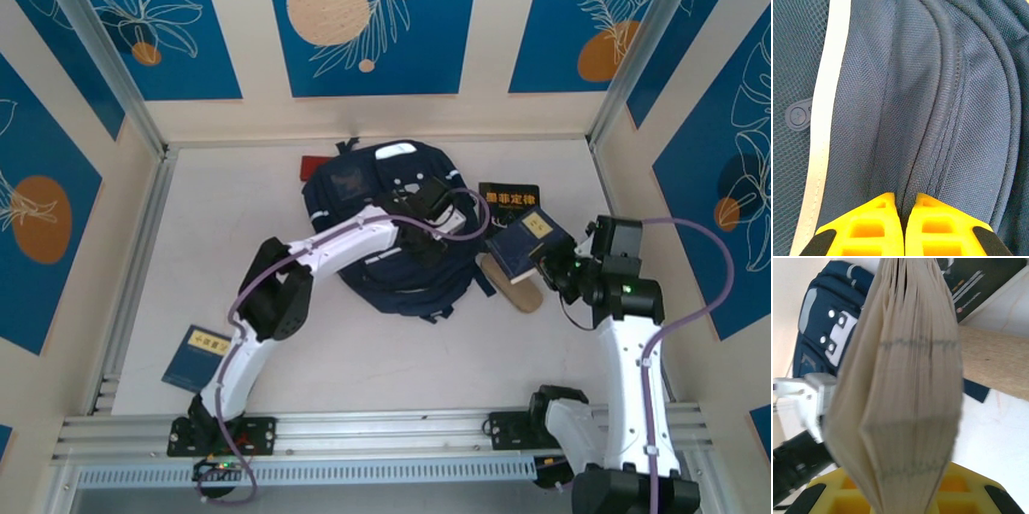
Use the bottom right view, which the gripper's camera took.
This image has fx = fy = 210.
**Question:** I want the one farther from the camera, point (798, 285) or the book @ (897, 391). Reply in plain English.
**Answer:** Farther: point (798, 285)

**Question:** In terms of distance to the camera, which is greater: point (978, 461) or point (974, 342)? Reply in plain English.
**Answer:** Point (978, 461), it's more distant.

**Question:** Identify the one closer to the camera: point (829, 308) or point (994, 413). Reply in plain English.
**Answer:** Point (994, 413) is nearer the lens.

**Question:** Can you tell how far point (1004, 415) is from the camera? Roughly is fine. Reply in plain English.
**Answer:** Maybe 26 cm.

